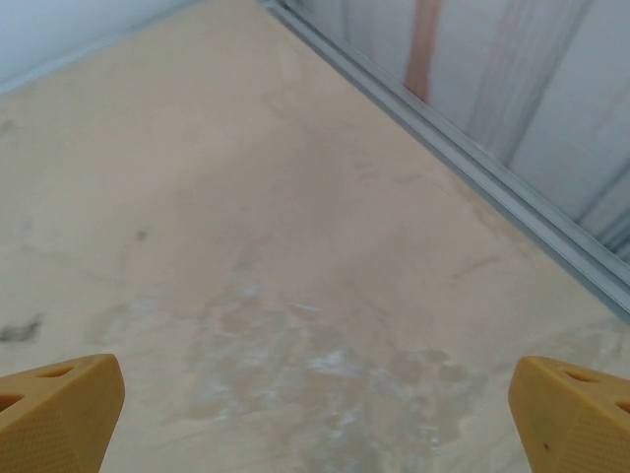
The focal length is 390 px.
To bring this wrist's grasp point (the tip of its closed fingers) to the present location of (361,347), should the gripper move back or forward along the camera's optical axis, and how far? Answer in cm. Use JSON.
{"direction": "forward", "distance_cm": 14.2}

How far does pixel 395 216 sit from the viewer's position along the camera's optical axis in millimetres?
278

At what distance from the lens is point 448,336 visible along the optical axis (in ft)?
0.77

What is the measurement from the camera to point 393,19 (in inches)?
13.71

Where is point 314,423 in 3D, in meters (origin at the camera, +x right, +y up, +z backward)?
(0.001, -0.106, -0.218)

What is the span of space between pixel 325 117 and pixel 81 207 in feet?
0.70

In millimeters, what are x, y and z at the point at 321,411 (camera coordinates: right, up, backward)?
(5, -101, -220)

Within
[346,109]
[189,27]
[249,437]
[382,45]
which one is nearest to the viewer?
[249,437]

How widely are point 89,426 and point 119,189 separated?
267 mm

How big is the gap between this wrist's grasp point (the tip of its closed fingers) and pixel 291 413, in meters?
0.14

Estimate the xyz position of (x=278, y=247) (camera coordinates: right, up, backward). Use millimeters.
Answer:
(-24, -10, -275)

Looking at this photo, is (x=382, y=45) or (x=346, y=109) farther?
(x=382, y=45)

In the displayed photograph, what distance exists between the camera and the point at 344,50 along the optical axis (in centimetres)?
37.6

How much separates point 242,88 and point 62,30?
24.6cm

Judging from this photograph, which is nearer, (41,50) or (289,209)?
(289,209)

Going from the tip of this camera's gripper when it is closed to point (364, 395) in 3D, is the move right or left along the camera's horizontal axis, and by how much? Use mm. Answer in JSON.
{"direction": "right", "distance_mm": 29}

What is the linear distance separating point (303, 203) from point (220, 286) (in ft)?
0.28

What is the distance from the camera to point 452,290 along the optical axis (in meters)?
0.25

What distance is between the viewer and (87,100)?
14.61 inches

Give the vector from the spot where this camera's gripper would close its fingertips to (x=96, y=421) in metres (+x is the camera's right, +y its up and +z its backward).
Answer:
(-0.049, -0.008, 0.008)

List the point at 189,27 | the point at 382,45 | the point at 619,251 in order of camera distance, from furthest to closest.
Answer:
the point at 189,27, the point at 382,45, the point at 619,251

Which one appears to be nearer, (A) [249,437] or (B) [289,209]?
(A) [249,437]

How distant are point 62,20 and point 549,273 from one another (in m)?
0.53

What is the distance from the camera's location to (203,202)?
0.982 ft

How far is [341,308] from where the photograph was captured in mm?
249

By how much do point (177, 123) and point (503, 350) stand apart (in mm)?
308

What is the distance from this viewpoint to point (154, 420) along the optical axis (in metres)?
0.23
